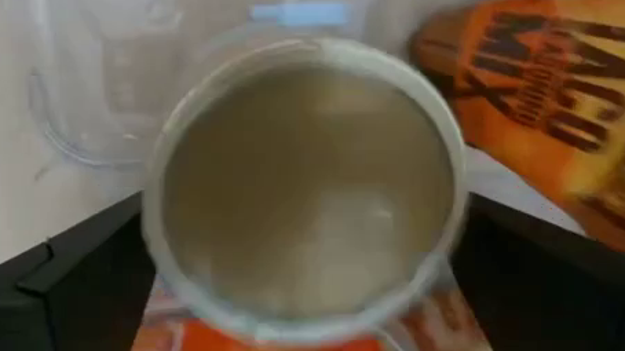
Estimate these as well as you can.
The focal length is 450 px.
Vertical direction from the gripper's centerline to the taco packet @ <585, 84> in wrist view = Up.
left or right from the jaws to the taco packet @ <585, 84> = Right.
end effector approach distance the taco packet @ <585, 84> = 1.5 centimetres.
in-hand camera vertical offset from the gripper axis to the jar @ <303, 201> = Up 1.1 centimetres.
